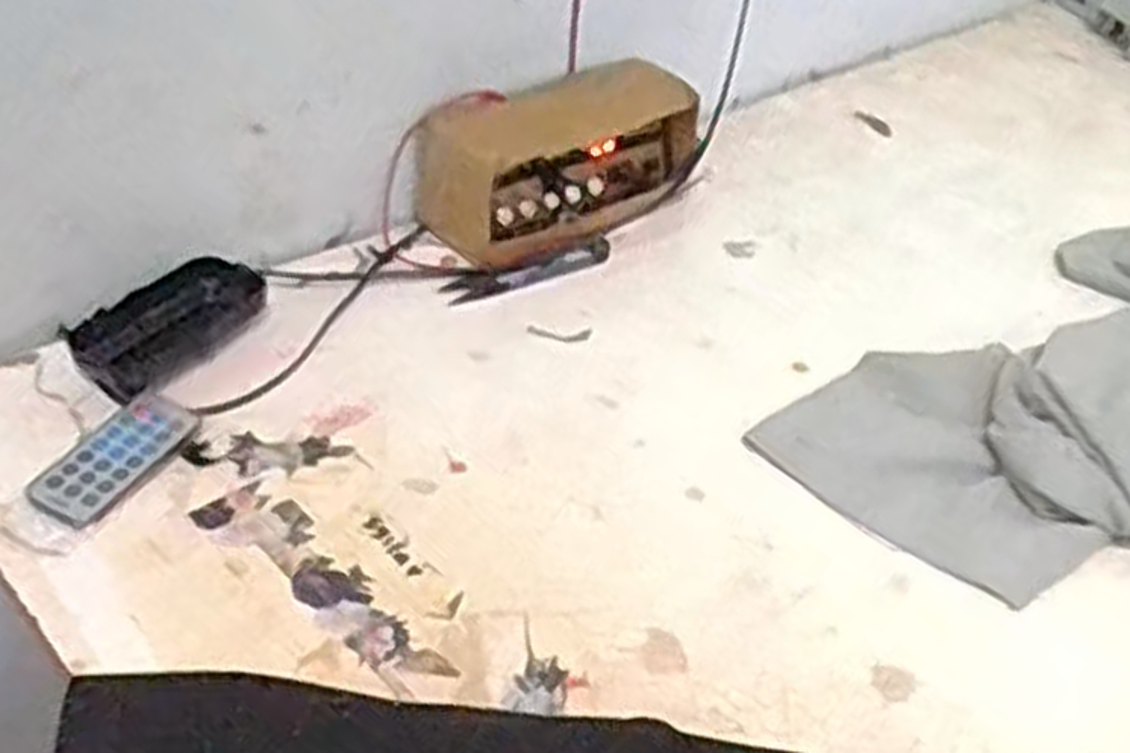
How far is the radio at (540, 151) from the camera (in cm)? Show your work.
Edges: (415, 203), (698, 122)
True size across the line of sight: about 19.1 cm
Size in pixels = sqrt((698 - 415)^2 + (203 - 122)^2) = 294 px
Focal length: about 1210 px
Distance from the camera = focal length * true size / size in pixels = 1210 * 19.1 / 294 = 78.6 cm
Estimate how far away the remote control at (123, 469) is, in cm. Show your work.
Edges: (46, 515), (176, 403)
True size across the line of sight: about 8.5 cm
Size in pixels = sqrt((176 - 46)^2 + (515 - 403)^2) = 172 px
Distance from the camera = focal length * true size / size in pixels = 1210 * 8.5 / 172 = 59.8 cm
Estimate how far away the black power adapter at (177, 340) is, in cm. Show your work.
Edges: (85, 374), (264, 277)
True size across the line of sight: about 11.0 cm
Size in pixels = sqrt((264 - 85)^2 + (374 - 277)^2) = 204 px
Distance from the camera = focal length * true size / size in pixels = 1210 * 11.0 / 204 = 65.2 cm
